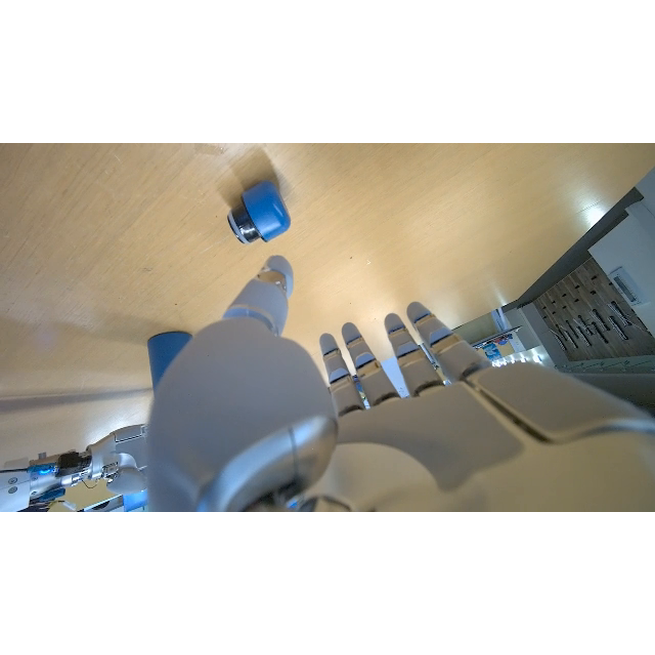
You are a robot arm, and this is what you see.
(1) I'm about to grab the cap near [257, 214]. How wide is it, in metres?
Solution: Around 0.055 meters
